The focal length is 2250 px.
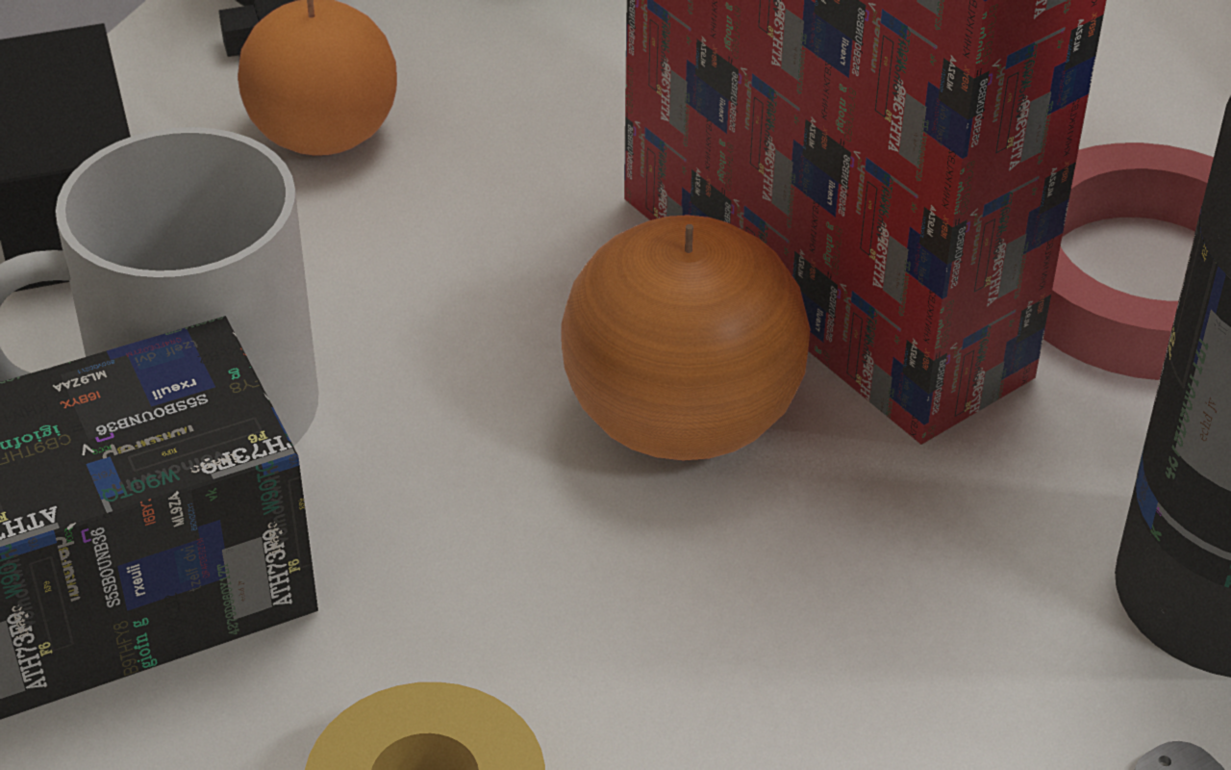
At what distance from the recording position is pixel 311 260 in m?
0.854

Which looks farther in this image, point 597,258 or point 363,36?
point 363,36

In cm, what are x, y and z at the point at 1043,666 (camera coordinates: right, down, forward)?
(13.6, 8.9, 71.5)

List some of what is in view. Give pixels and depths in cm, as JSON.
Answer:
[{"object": "mug", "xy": [183, 226], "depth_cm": 78.7}]

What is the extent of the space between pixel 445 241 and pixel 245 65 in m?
0.104

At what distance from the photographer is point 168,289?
710 millimetres

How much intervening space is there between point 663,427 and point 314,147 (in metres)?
0.221

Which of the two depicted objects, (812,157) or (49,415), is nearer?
(49,415)

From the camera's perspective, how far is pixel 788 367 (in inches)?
29.28

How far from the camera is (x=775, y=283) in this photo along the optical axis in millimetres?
743

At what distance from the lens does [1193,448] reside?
0.665 meters

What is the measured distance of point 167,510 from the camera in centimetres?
66.9

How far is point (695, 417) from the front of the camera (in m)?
0.734

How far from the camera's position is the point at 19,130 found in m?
0.826

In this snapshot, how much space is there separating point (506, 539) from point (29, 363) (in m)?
0.194

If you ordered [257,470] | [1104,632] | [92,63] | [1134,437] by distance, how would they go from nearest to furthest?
[257,470] → [1104,632] → [1134,437] → [92,63]

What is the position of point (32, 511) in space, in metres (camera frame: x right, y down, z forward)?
(-0.171, 0.037, 0.660)

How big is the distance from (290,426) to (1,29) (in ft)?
2.210
